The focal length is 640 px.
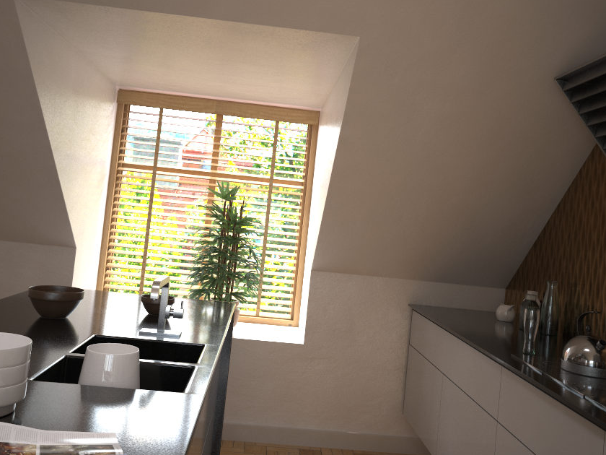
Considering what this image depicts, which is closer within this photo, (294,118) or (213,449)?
(213,449)

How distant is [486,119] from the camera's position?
3.02m

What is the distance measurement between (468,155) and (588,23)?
2.81ft

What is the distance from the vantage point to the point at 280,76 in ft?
11.8

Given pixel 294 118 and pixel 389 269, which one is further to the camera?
pixel 294 118

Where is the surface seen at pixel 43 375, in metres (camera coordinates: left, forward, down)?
(0.70, 1.75, 0.40)

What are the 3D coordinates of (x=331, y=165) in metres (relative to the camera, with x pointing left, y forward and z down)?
(-0.15, 3.38, -0.33)

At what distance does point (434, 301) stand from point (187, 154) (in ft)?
6.51

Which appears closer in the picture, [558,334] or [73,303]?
[73,303]

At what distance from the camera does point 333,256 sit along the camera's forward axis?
3926 millimetres

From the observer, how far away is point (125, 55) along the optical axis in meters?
3.50

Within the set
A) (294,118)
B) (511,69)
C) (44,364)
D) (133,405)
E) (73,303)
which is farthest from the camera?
(294,118)

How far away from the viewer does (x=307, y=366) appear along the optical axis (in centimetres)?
405

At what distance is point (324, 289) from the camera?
4.05 metres

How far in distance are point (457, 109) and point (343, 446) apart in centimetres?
225

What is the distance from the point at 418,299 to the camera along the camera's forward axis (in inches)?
161

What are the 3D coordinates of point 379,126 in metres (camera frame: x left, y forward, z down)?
(-0.37, 3.08, -0.49)

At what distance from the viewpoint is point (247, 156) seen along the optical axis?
4.68m

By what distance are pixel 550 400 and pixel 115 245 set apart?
3236 mm

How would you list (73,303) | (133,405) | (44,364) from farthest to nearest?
(73,303) > (44,364) > (133,405)

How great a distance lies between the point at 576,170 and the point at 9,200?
3.09 m

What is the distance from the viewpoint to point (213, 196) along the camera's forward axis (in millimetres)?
4660

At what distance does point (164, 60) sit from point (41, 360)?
2098mm
